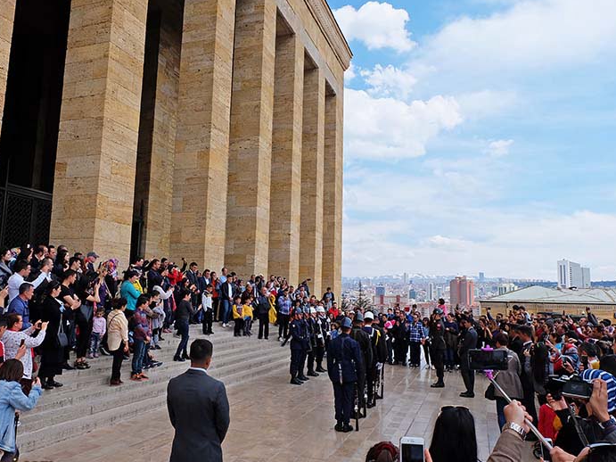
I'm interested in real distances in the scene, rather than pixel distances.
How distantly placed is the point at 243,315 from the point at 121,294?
4.95 metres

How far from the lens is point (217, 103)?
1654cm

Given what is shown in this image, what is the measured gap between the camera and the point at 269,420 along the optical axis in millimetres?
7851

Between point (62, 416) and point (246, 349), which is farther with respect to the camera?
point (246, 349)

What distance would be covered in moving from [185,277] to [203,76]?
824 cm

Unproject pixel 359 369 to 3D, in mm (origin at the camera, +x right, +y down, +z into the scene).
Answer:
(852, 2312, 7666)

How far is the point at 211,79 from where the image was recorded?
16264 mm

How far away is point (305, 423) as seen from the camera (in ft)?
25.7

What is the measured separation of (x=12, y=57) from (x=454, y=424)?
77.3 ft

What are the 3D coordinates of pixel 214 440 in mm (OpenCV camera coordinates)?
(-753, 1673, 3606)

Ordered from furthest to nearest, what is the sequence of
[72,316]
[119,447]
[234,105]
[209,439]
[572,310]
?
1. [572,310]
2. [234,105]
3. [72,316]
4. [119,447]
5. [209,439]

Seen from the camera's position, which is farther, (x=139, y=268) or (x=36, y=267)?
(x=139, y=268)

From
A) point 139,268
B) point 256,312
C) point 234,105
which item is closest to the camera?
point 139,268

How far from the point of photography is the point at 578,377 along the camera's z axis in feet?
13.9

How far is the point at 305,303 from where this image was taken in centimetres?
1400

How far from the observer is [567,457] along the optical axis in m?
2.12

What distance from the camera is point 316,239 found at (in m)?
26.2

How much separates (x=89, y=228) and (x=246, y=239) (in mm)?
8407

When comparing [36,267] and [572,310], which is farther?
[572,310]

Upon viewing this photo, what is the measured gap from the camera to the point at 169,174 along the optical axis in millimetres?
20616

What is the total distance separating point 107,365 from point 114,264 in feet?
8.72

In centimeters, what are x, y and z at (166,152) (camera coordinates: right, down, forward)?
(-649, -357, 2040)

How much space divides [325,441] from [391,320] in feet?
33.7
